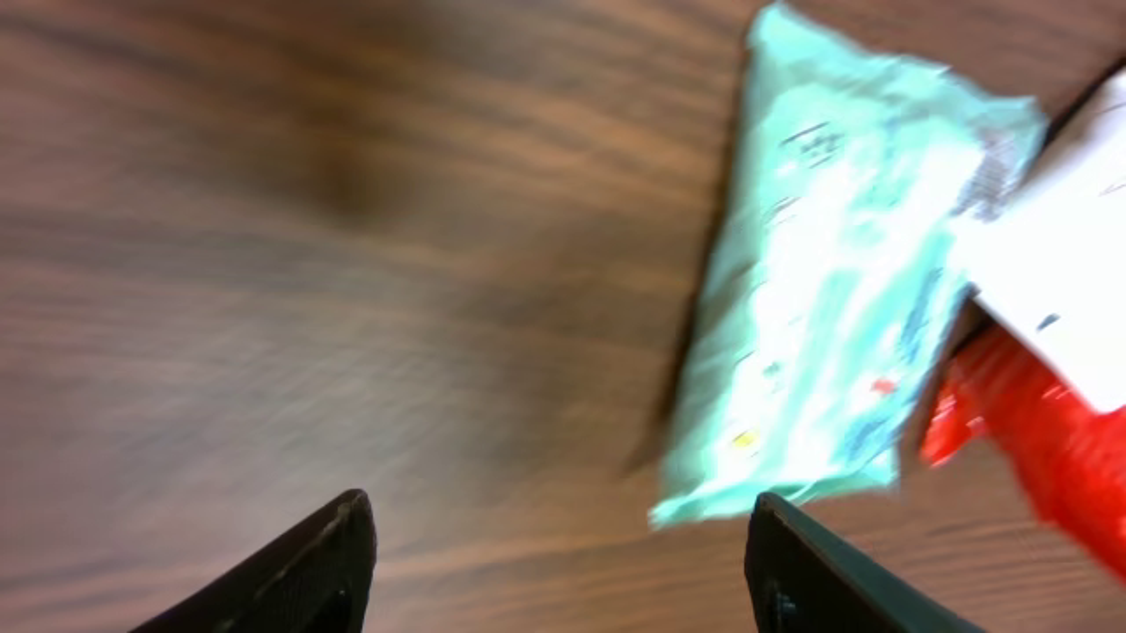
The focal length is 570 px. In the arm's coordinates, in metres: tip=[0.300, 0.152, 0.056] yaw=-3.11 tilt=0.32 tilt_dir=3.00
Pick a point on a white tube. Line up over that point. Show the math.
White tube: pixel (1075, 222)
Where the gripper would land: (482, 340)
Offset right in the image ≈ 0.157 m
Offset up in the image ≈ 0.027 m
Image right, in the arm's axes = (cos(yaw), sin(yaw)) = (cos(-3.11), sin(-3.11)) = (-1.000, -0.032)
Image up, in the arm's axes = (-sin(yaw), cos(yaw)) = (0.032, -1.000)
Move = offset right × image right + offset up × image up = 0.157 × (-1.000, -0.032) + 0.027 × (0.032, -1.000) = (-0.156, -0.032) m
Target = tip + move = (0.300, 0.152) + (-0.156, -0.032) = (0.144, 0.120) m
Distance to move = √((-0.156)² + (-0.032)²) = 0.159 m
Lined up before the move (within 0.02 m)? 0.159 ≥ 0.02, so no
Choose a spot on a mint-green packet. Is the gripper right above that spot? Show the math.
Mint-green packet: pixel (827, 264)
Where the gripper would land: (482, 340)
Offset right in the image ≈ 0.092 m
Offset up in the image ≈ 0.016 m
Image right, in the arm's axes = (cos(yaw), sin(yaw)) = (cos(-3.11), sin(-3.11)) = (-1.000, -0.032)
Image up, in the arm's axes = (-sin(yaw), cos(yaw)) = (0.032, -1.000)
Move = offset right × image right + offset up × image up = 0.092 × (-1.000, -0.032) + 0.016 × (0.032, -1.000) = (-0.091, -0.019) m
Target = tip + move = (0.300, 0.152) + (-0.091, -0.019) = (0.209, 0.133) m
Distance to move = √((-0.091)² + (-0.019)²) = 0.093 m
Lined up (within 0.02 m)? 0.093 ≥ 0.02, so no
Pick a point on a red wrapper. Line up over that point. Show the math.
Red wrapper: pixel (1019, 431)
Where the gripper would land: (482, 340)
Offset right in the image ≈ 0.164 m
Offset up in the image ≈ -0.041 m
Image right, in the arm's axes = (cos(yaw), sin(yaw)) = (cos(-3.11), sin(-3.11)) = (-1.000, -0.032)
Image up, in the arm's axes = (-sin(yaw), cos(yaw)) = (0.032, -1.000)
Move = offset right × image right + offset up × image up = 0.164 × (-1.000, -0.032) + (-0.041) × (0.032, -1.000) = (-0.165, 0.036) m
Target = tip + move = (0.300, 0.152) + (-0.165, 0.036) = (0.135, 0.188) m
Distance to move = √((-0.165)² + 0.036²) = 0.169 m
Lined up before the move (within 0.02 m)? 0.169 ≥ 0.02, so no
